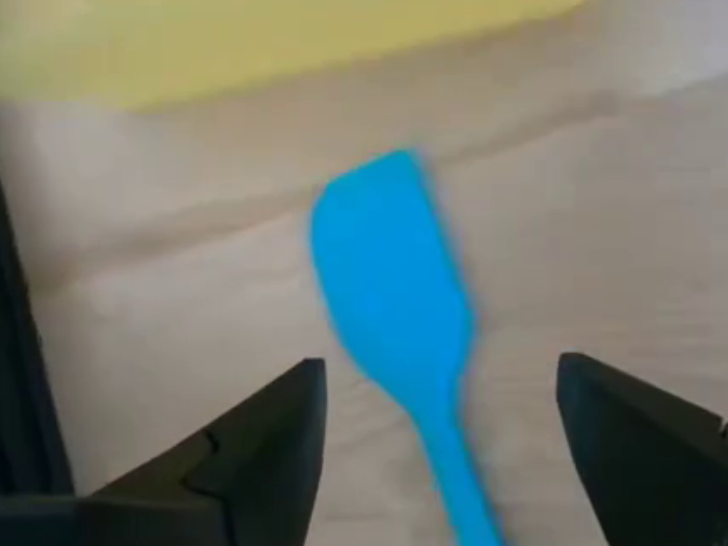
Which object lies further away from the lens, the point at [427, 319] or the point at [208, 226]?
[1] the point at [427, 319] [2] the point at [208, 226]
-> [2] the point at [208, 226]
Which is the more faraway one, the point at [557, 261] or the point at [286, 132]?
[1] the point at [557, 261] [2] the point at [286, 132]
-> [2] the point at [286, 132]
Report the depth value at the point at [461, 514].
[1] 34cm [2] 16cm
-> [2] 16cm
camera to the point at [482, 247] distance pls
[1] 16cm [2] 22cm
-> [1] 16cm
depth of the point at [382, 295]
[1] 8cm [2] 16cm
-> [2] 16cm
